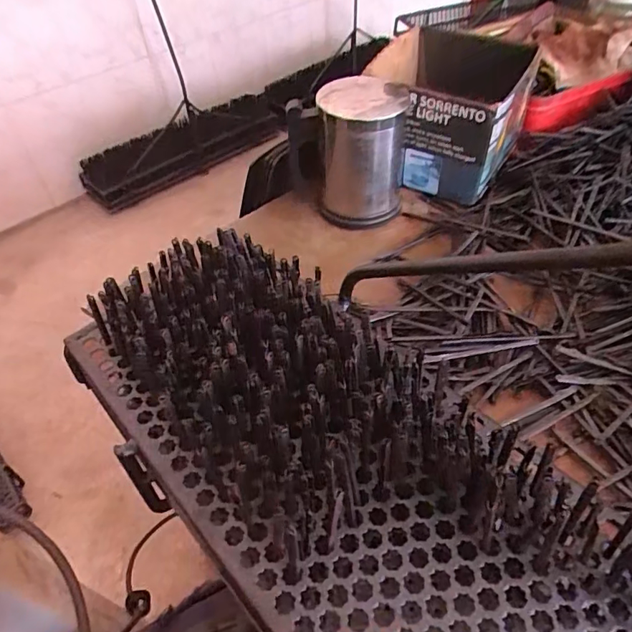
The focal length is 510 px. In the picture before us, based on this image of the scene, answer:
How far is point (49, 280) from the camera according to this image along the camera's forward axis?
4.297ft

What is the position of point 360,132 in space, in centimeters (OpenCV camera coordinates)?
(3.7, -15.4, 43.2)

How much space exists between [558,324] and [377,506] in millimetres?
244

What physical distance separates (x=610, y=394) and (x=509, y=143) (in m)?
0.29

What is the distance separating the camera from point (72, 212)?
4.751ft

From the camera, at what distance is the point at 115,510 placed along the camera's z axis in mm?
917

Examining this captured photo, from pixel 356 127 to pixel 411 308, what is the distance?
0.523 ft

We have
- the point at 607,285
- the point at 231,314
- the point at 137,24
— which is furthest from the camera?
the point at 137,24

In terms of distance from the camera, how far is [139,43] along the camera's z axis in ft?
4.65

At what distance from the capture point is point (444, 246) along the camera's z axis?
0.47 metres

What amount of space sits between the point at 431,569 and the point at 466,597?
0.053 feet

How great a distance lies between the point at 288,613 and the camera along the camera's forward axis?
20.3cm

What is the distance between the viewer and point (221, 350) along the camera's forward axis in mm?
251

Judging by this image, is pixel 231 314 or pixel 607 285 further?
pixel 607 285

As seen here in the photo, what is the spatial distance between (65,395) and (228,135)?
0.87m

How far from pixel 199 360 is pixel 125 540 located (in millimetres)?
755

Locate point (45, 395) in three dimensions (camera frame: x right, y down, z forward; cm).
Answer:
(-58.4, 17.1, 111.1)

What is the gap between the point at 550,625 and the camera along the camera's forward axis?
7.74 inches

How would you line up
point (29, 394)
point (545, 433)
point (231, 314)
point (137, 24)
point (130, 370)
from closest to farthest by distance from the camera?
1. point (231, 314)
2. point (130, 370)
3. point (545, 433)
4. point (29, 394)
5. point (137, 24)

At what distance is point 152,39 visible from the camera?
1390 millimetres

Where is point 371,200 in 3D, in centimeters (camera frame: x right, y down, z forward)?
(5.3, -11.0, 49.2)

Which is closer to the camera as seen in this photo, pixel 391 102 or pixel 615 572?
pixel 615 572

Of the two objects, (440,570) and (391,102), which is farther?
(391,102)
